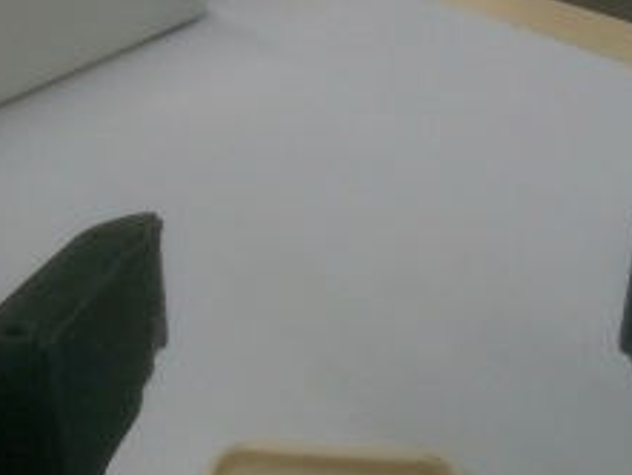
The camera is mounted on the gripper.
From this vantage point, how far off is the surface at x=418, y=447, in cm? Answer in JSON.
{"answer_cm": 20.6}
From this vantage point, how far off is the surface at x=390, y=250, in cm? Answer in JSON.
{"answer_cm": 26.8}
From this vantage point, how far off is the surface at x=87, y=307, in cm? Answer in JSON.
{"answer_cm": 7.2}
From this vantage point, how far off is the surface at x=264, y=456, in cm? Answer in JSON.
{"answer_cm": 20.3}
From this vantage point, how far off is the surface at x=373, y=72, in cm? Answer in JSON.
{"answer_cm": 36.9}
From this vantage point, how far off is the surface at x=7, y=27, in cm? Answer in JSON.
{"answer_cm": 34.1}
